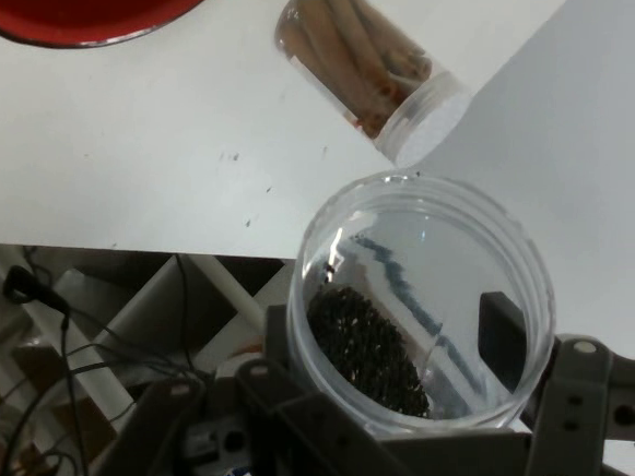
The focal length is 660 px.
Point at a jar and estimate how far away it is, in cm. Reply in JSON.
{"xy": [396, 94], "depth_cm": 39.1}
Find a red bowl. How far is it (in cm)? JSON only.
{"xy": [46, 15], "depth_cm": 22.8}
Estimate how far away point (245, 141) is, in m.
0.515
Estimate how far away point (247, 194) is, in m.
0.593
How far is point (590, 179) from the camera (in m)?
1.016
